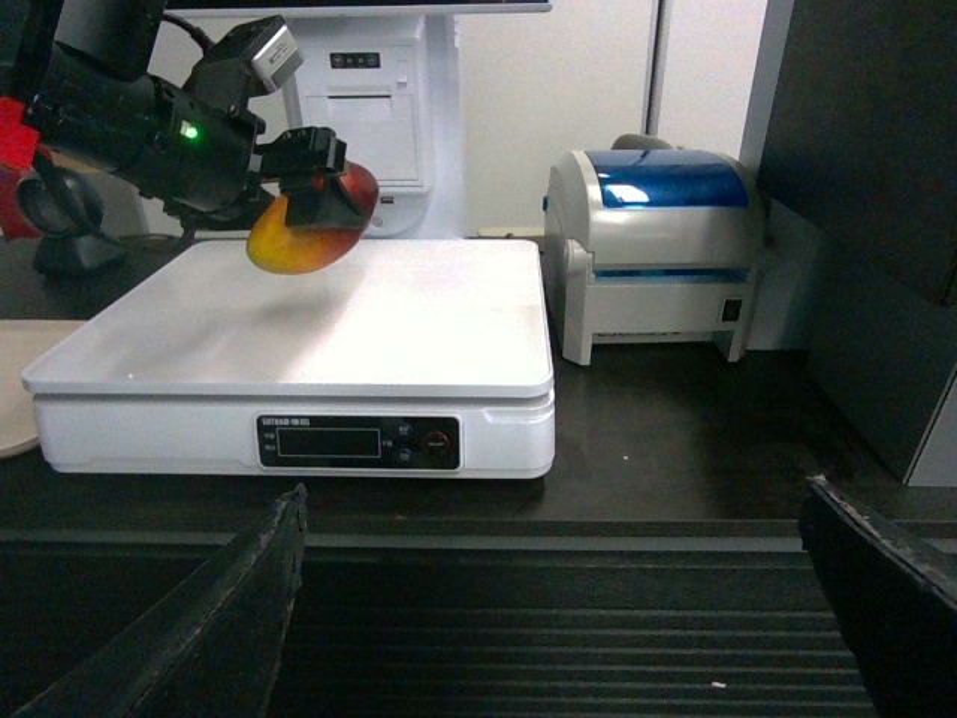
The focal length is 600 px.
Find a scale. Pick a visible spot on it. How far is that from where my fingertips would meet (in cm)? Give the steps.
Where the fingertips would meet: at (541, 509), depth ≈ 10.1 cm
Scale: at (331, 322), depth ≈ 45.8 cm
Forward = object depth - fingertip depth = 45.8 - 10.1 = 35.7 cm
Right of the fingertips ≈ -12.8 cm
Down from the fingertips ≈ -6.1 cm
Total distance = √(forward² + right² + down²) = √(35.7² + (-12.8)² + (-6.1)²) = 38.4 cm
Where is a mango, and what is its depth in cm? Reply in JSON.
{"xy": [302, 238], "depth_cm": 38.6}
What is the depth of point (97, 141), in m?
0.280
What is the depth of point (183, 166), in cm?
31.4
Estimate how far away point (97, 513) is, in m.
0.407
